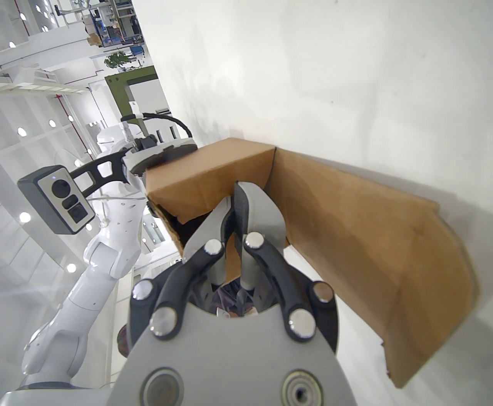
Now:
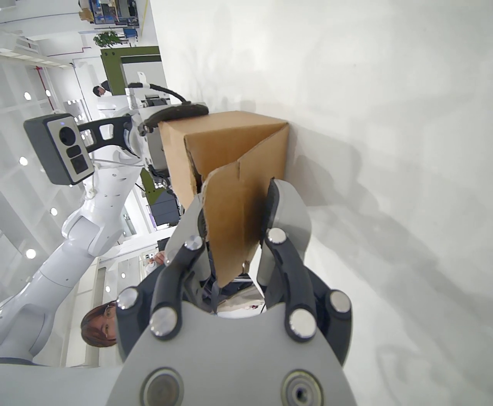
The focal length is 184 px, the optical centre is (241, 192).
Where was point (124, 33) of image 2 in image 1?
[131, 51]
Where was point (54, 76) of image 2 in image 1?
[74, 101]
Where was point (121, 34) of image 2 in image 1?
[129, 52]
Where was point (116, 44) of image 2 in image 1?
[125, 63]
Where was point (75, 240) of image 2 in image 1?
[97, 266]
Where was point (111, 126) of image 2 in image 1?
[109, 163]
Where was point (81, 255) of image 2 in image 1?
[105, 279]
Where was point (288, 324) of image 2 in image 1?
on the gripper
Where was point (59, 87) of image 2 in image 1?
[80, 111]
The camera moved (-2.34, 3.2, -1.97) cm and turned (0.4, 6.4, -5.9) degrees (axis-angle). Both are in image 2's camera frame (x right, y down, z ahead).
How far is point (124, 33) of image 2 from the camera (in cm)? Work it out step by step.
Match in image 1: (131, 51)
Lens distortion: too large to triangulate
Depth ≈ 378.5 cm
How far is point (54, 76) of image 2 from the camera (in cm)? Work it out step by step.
Match in image 1: (74, 101)
Lens distortion: too large to triangulate
Depth ≈ 471.3 cm
